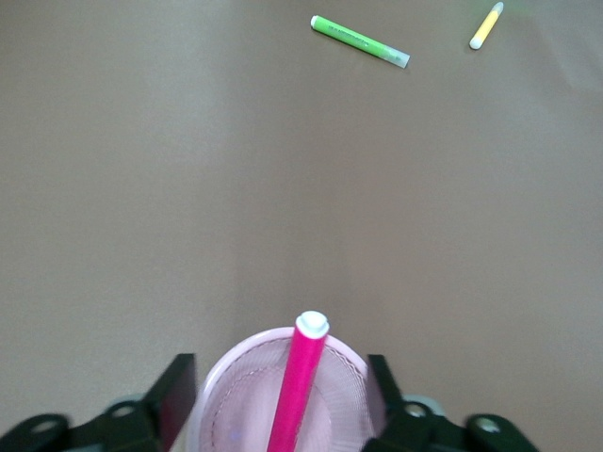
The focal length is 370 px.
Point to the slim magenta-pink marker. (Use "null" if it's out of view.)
(298, 386)
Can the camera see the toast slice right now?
No
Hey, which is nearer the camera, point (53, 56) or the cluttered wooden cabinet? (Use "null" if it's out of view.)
null
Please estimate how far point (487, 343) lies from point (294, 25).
About 418 mm
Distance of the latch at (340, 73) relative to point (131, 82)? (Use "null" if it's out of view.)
null
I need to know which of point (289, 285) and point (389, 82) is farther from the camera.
Point (389, 82)
